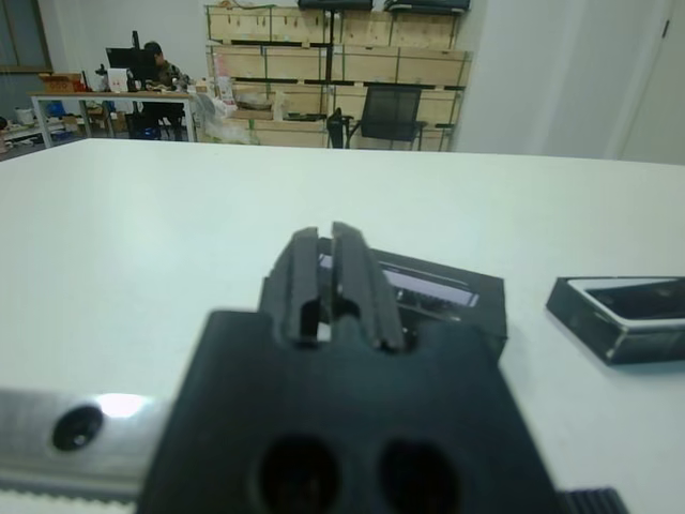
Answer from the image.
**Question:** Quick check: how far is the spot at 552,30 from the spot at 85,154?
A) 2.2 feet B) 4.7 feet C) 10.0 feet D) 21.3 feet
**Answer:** C

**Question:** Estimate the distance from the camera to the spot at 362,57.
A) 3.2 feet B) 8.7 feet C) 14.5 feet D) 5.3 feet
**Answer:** B

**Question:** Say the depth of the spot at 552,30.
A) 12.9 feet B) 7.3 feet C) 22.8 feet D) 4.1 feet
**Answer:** B

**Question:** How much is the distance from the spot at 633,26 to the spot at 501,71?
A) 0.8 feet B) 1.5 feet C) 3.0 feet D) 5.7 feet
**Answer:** C

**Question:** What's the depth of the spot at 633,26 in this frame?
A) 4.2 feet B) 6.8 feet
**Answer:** B

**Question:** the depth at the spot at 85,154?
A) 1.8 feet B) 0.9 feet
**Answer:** A

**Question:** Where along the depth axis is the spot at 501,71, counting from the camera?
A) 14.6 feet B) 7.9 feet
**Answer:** B

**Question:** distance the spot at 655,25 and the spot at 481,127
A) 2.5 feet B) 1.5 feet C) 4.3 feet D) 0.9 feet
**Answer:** C

